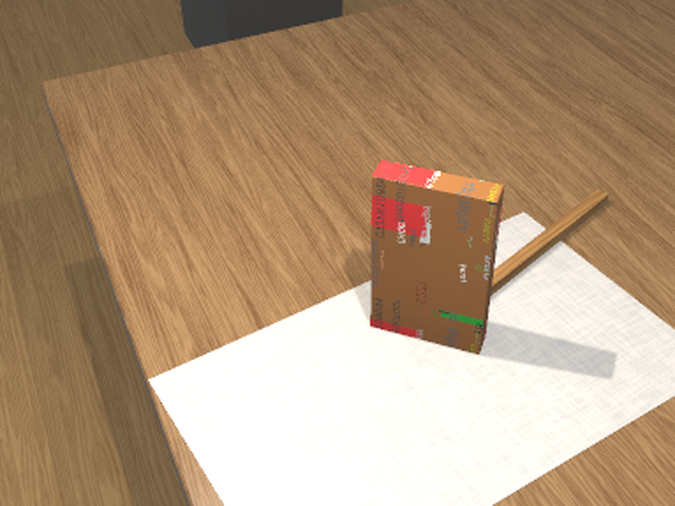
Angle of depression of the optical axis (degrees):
41
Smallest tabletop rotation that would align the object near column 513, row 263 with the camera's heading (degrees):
46
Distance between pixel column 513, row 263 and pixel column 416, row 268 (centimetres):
15
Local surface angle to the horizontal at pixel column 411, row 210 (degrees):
90
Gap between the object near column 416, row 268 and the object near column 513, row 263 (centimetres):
4
